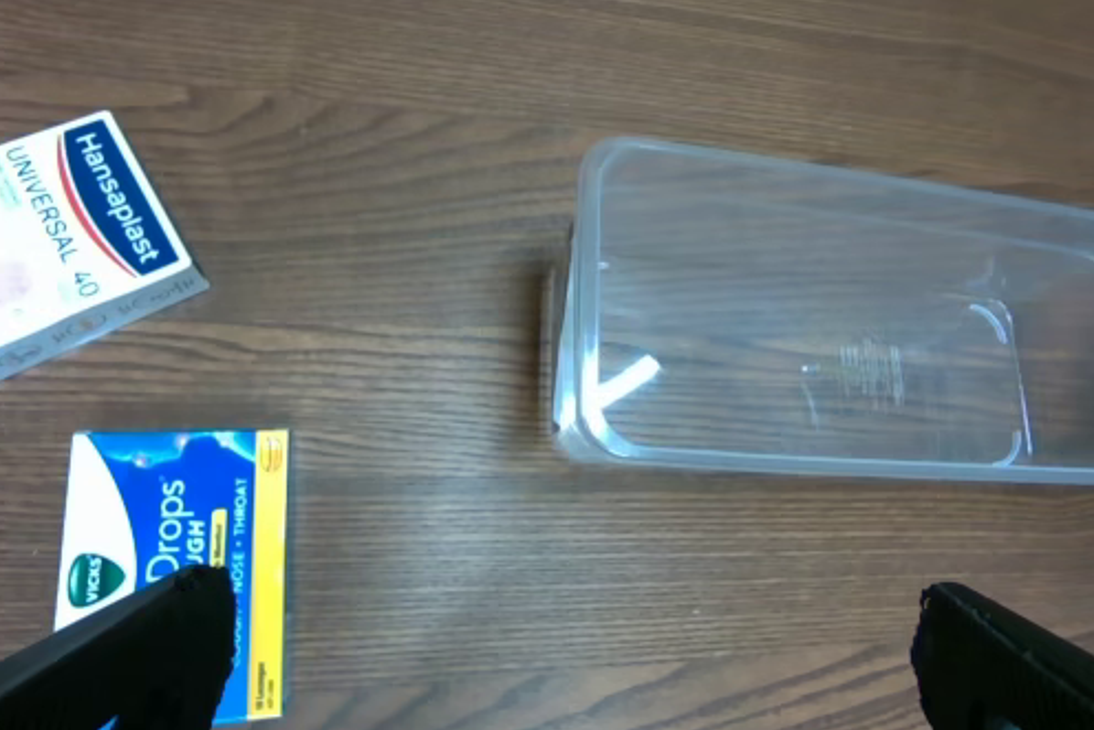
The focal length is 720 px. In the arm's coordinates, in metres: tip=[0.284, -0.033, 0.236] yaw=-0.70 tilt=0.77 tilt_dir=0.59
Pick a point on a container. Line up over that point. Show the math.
Container: pixel (826, 320)
Going straight down, the gripper lands at: (428, 571)
Gap right in the picture ≈ 0.217 m
Gap up in the picture ≈ 0.138 m
Picture right, in the arm's axes = (cos(yaw), sin(yaw)) = (cos(-0.70), sin(-0.70)) = (0.765, -0.644)
Picture up, in the arm's axes = (-sin(yaw), cos(yaw)) = (0.644, 0.765)
Move = gap right × picture right + gap up × picture up = 0.217 × (0.765, -0.644) + 0.138 × (0.644, 0.765) = (0.255, -0.034) m
New position = tip + move = (0.284, -0.033) + (0.255, -0.034) = (0.539, -0.067) m
Distance to move = √(0.255² + (-0.034)²) = 0.257 m
Lined up already (within 0.02 m)? 0.257 ≥ 0.02, so no
